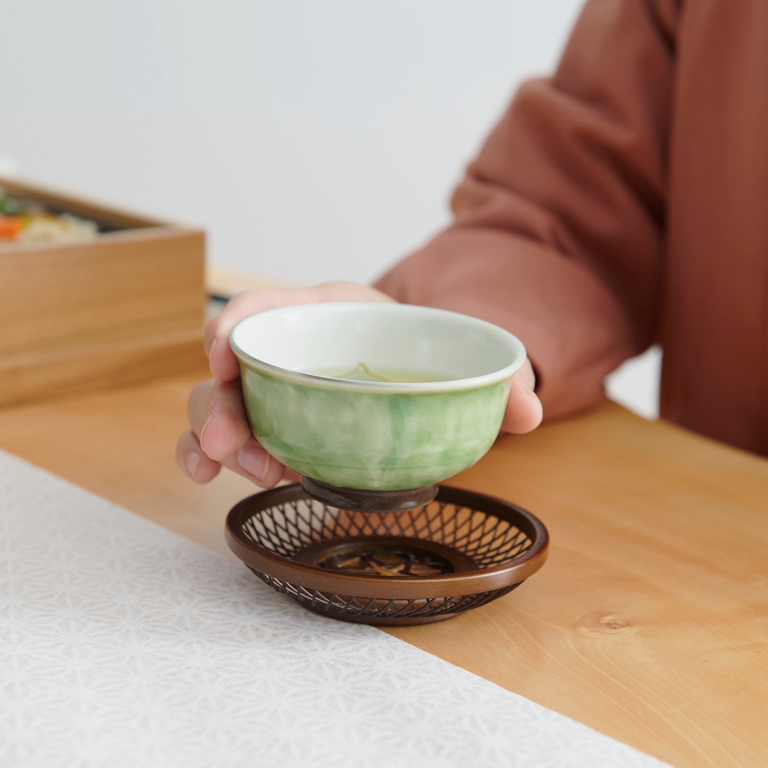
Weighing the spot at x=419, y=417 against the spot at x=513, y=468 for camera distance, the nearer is the spot at x=419, y=417.
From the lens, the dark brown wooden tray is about 49.6 centimeters away.
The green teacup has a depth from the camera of 43.4 centimeters.
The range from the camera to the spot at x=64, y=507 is 53.9 centimeters.
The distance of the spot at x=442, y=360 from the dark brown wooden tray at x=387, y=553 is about 7.5 centimeters.
